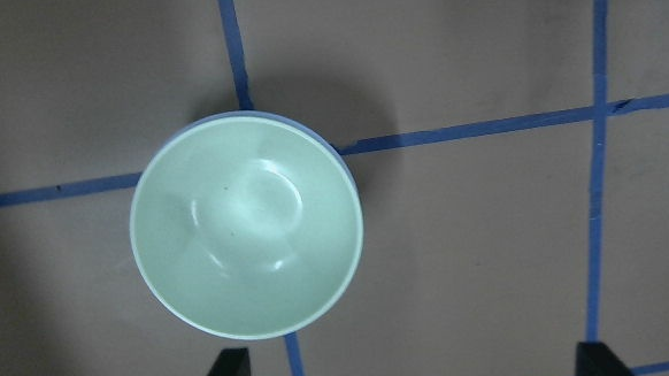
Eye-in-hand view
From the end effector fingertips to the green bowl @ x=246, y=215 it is 9.2 inches.
